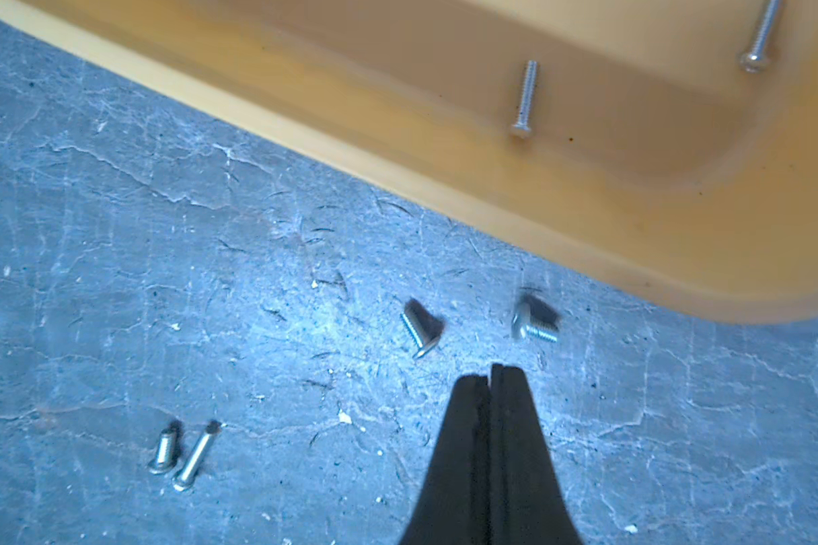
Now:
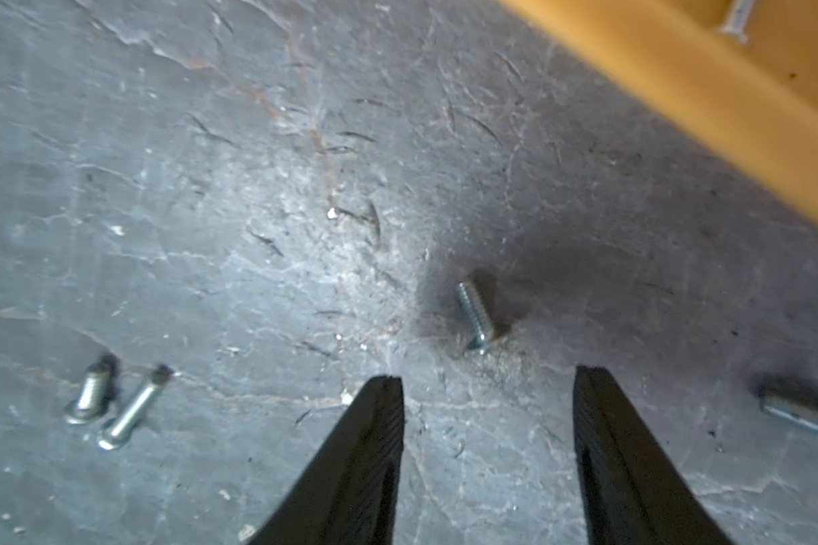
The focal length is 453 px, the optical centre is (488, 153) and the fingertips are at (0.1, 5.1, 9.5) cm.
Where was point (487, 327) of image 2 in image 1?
[426, 341]
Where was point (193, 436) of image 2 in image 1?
[238, 472]
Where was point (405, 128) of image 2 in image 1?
[352, 218]
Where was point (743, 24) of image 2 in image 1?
[526, 120]
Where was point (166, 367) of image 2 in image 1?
[215, 421]
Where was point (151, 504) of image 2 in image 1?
[212, 537]
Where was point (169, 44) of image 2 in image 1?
[200, 196]
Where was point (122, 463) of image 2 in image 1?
[189, 507]
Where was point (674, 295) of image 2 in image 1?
[542, 292]
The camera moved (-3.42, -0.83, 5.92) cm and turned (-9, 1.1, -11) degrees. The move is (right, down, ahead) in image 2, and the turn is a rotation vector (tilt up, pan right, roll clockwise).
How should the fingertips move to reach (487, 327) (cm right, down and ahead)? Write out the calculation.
Same point in image 1: (426, 341)
Lens distortion: small
With the camera's turn undone = (426, 341) rotated by (9, -1.1, 11) degrees = (394, 248)
Parallax in x = 394 − 487 = -93 px
Pixels from centre = 394 − 488 = -94 px
Depth = (focal length × move right − pixels from centre × move ahead) / parallax = (453 × (-3.42) − (-94) × 5.92) / (-93) = (-1549.26 − (-556.48)) / (-93) = -992.78 / (-93) = 10.7 cm
Right of the camera ≈ 0.0 cm
Down from the camera ≈ 3.8 cm
From the fingertips = (right, down, depth) − fingertips = (0.0, 3.8, 10.7) − (0.1, 5.1, 9.5) = (-0.1, -1.3, 1.2) cm
Between the fingers? no
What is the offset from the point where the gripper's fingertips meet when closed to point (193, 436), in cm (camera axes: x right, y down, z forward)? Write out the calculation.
Same point in image 1: (238, 472)
Lens distortion: small
With the camera's turn undone = (238, 472) rotated by (9, -1.1, 11) degrees = (202, 330)
Parallax in y = 330 − 436 = -106 px
Pixels from centre = 330 − 153 = 177 px
Depth = (focal length × move down − pixels from centre × move ahead) / parallax = (453 × (-0.83) − 177 × 5.92) / (-106) = (-375.99 − 1047.84) / (-106) = -1423.83 / (-106) = 13.4 cm
Right of the camera ≈ -8.7 cm
Down from the camera ≈ 7.8 cm
From the fingertips = (right, down, depth) − fingertips = (-8.7, 7.8, 13.4) − (0.1, 5.1, 9.5) = (-8.8, 2.7, 3.9) cm
Between the fingers? no
